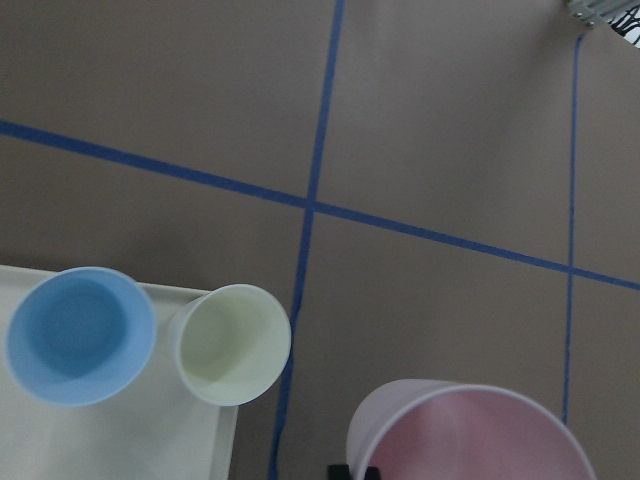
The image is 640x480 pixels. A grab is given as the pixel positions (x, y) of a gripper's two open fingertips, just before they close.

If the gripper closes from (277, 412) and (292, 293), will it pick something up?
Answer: No

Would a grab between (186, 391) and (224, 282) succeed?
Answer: Yes

